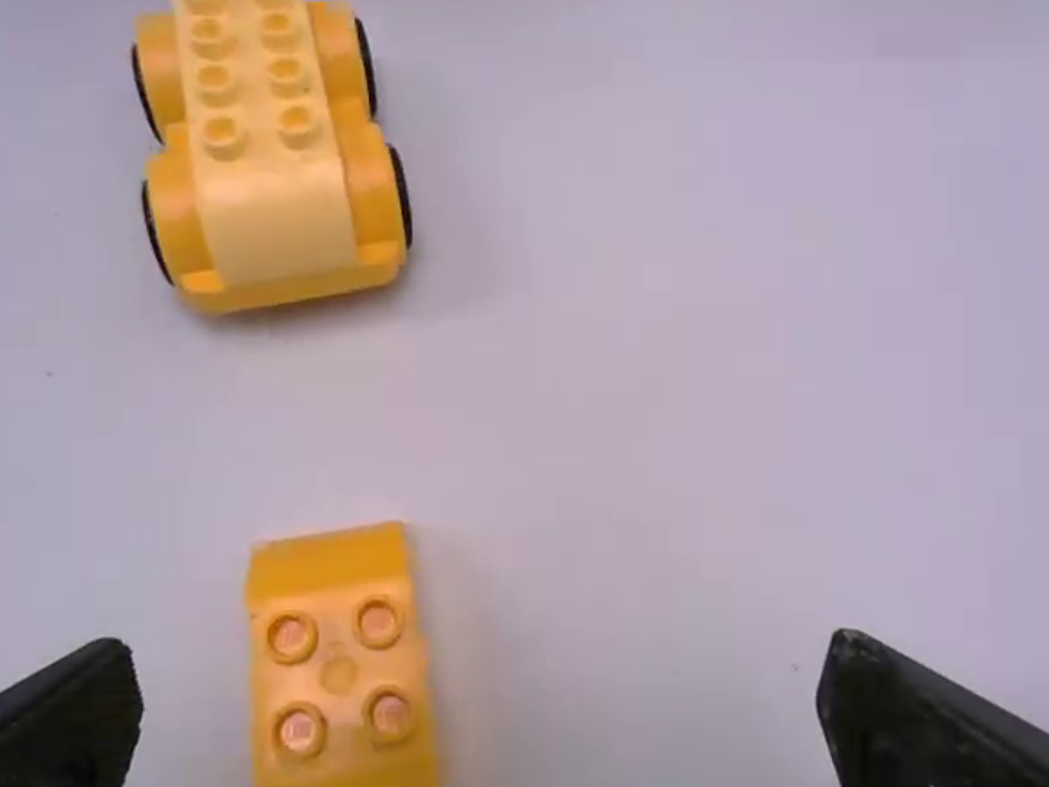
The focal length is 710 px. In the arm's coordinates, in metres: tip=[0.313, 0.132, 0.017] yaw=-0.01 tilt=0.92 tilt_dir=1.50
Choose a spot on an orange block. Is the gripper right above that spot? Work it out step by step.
Orange block: pixel (337, 581)
Where the gripper would land: (457, 709)
Gap right in the picture ≈ -0.024 m
Gap up in the picture ≈ 0.021 m
Picture right, in the arm's axes = (cos(yaw), sin(yaw)) = (cos(-0.01), sin(-0.01)) = (1.000, -0.010)
Picture up, in the arm's axes = (-sin(yaw), cos(yaw)) = (0.010, 1.000)
Move = gap right × picture right + gap up × picture up = -0.024 × (1.000, -0.010) + 0.021 × (0.010, 1.000) = (-0.024, 0.021) m
Goal = tip + move = (0.313, 0.132) + (-0.024, 0.021) = (0.289, 0.153) m
Distance to move = √((-0.024)² + 0.021²) = 0.032 m
Lined up (within 0.02 m)? 0.032 ≥ 0.02, so no
